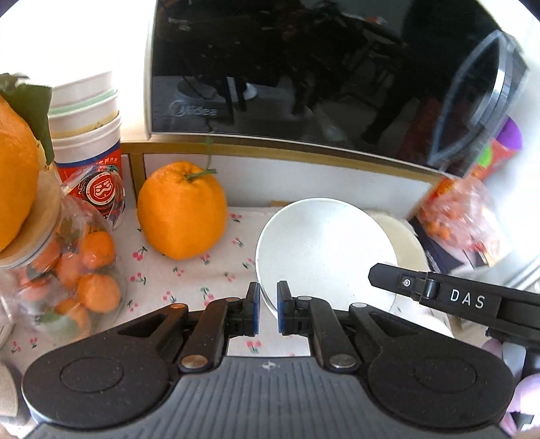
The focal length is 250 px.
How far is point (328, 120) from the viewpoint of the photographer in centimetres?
21.6

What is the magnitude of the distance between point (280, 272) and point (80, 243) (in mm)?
160

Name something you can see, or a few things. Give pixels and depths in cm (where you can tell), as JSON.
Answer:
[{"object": "tilted white speckled ceramic bowl", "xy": [324, 257], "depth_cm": 19.3}, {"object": "green stem", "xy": [198, 174], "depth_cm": 21.3}, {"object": "glossy black microwave door", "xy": [304, 68], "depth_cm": 17.3}, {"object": "white cherry-print tablecloth", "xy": [189, 280], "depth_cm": 24.1}, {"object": "red printed band", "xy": [113, 160]}]

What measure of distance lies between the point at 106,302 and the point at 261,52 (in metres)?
0.243

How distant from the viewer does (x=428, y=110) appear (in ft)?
0.691

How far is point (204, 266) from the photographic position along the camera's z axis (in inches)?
10.10

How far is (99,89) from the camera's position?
0.147 metres

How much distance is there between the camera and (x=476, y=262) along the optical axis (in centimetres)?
49.9

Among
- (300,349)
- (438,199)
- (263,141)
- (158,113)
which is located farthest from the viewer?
(438,199)

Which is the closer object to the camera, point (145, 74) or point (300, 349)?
point (145, 74)

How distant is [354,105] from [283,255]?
0.154 meters

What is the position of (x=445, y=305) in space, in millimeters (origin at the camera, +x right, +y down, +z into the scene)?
(89, 38, 98)

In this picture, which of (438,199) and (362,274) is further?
(438,199)

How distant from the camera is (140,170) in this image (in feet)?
0.885

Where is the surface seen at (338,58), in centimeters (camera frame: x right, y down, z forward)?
(5.9, -14.2, 16.7)

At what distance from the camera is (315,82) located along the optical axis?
7.27 inches

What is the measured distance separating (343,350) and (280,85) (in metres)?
0.195

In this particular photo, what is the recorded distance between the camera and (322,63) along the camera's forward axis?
171 mm
